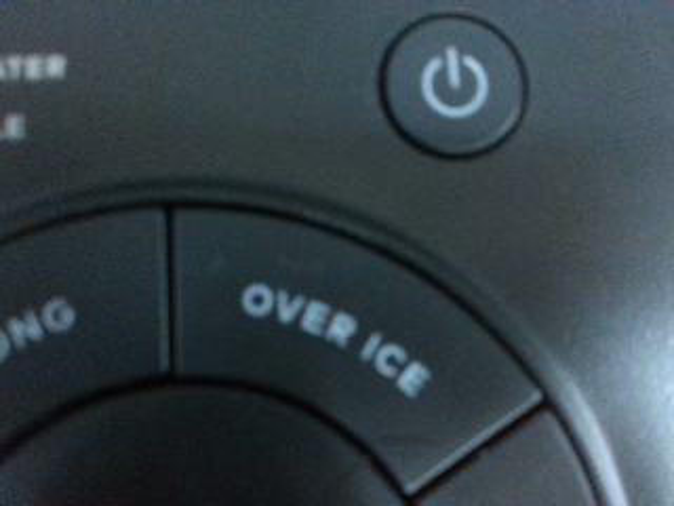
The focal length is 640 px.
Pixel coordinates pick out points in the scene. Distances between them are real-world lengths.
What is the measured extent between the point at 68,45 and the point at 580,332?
0.047 metres

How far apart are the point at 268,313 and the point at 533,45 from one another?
1.25 inches

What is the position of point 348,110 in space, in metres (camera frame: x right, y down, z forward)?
(0.000, -0.012, 0.053)

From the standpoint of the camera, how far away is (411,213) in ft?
0.172

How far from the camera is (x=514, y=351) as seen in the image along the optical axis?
0.051 meters

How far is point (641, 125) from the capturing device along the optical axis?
0.181 ft

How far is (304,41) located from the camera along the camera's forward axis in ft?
0.176

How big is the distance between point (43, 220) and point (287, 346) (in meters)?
0.021

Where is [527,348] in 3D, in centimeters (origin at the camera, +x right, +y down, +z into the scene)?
(1.4, 0.8, 5.1)

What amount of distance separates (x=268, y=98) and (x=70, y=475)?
32 mm

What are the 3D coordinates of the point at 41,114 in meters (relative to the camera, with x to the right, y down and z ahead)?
(-0.024, -0.011, 0.051)

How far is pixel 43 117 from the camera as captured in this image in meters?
0.051

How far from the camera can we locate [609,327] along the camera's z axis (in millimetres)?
53

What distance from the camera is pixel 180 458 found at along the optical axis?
4.8cm

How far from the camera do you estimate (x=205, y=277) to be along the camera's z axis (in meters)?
0.049

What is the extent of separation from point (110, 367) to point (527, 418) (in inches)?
1.26

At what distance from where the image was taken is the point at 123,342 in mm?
48
